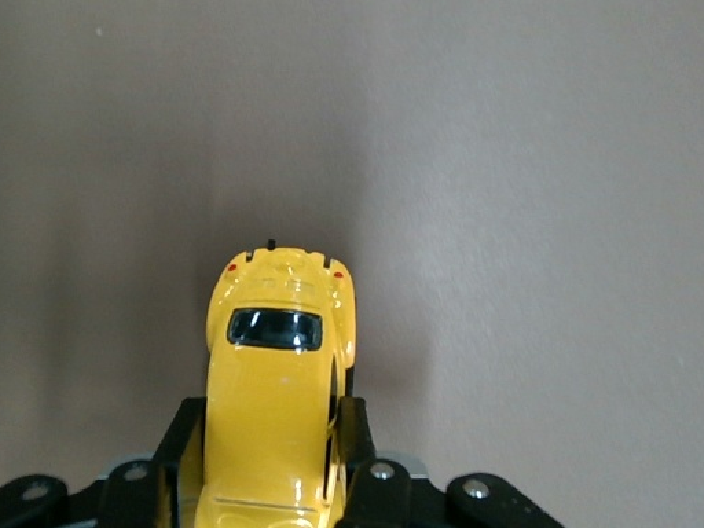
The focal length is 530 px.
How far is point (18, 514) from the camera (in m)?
0.101
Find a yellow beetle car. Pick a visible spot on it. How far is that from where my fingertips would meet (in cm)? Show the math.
Where the fingertips would meet: pixel (271, 427), depth ≈ 16.4 cm
Yellow beetle car: pixel (281, 316), depth ≈ 13.8 cm
Forward = object depth - fingertip depth = 13.8 - 16.4 = -2.6 cm
Right of the fingertips ≈ 0.4 cm
Down from the fingertips ≈ -3.9 cm
Total distance = √(forward² + right² + down²) = √((-2.6)² + 0.4² + (-3.9)²) = 4.7 cm
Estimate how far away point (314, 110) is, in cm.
17.5
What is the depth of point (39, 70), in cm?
17.9
